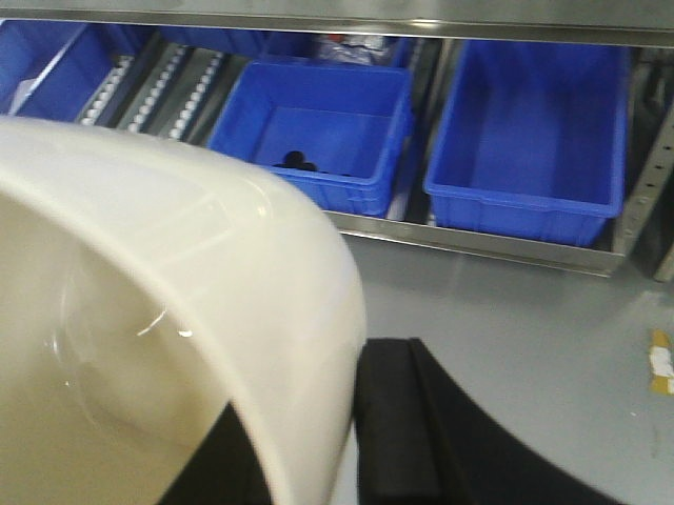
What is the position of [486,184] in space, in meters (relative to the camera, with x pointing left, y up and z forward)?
(-0.334, 0.114, 1.171)

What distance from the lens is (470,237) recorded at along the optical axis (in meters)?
1.099

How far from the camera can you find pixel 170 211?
0.310ft

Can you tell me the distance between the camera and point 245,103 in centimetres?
131.5

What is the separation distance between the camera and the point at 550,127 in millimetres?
1198

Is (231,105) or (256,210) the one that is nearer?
(256,210)

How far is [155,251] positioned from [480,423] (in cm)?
5.8

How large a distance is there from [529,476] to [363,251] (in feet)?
4.130

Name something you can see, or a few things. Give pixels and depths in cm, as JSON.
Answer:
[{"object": "bin", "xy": [329, 139], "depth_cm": 129.1}]

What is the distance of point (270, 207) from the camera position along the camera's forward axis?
11.6cm

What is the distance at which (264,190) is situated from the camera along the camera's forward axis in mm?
120

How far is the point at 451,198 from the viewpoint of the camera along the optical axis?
41.57 inches

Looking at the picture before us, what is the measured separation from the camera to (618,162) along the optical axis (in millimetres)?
949

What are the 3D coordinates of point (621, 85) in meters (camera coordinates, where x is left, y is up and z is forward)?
(-0.555, 0.292, 1.028)

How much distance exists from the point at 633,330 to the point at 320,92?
87.6 cm

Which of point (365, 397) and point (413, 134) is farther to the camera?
point (413, 134)

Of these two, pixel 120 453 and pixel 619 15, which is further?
pixel 619 15

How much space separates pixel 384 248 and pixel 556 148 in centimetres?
45.1
